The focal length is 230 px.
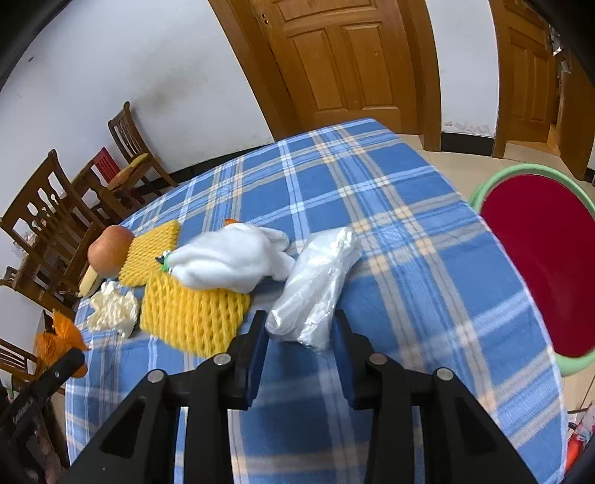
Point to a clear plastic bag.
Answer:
(316, 279)

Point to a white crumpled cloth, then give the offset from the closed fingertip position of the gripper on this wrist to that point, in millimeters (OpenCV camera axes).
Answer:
[231, 261], offset (-39, -35, -2)

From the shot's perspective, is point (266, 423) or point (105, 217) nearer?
point (266, 423)

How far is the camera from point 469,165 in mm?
891

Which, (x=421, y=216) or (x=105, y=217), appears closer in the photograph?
(x=421, y=216)

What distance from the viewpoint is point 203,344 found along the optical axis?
0.134m

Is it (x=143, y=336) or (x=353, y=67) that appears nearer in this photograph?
(x=143, y=336)

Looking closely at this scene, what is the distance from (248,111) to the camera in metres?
1.127

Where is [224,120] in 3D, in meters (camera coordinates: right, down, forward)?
(-0.468, -0.877, 1.206)

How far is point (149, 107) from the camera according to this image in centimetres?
111.7

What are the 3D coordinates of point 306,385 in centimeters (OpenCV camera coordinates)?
(0.5, 7.3, 11.8)

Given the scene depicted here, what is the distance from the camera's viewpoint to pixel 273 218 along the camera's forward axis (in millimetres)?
209

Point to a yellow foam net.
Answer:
(190,313)

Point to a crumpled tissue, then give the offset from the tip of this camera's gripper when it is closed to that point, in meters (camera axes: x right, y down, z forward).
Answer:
(112, 309), offset (-0.177, 0.011, 0.030)

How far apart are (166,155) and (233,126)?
0.725 metres

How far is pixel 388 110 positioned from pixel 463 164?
1.805 feet

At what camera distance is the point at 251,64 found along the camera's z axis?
33.57 inches

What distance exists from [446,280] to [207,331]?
0.522 ft

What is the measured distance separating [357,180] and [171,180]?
72.39 inches

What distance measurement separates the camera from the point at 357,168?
0.218 meters

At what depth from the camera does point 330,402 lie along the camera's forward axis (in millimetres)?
108
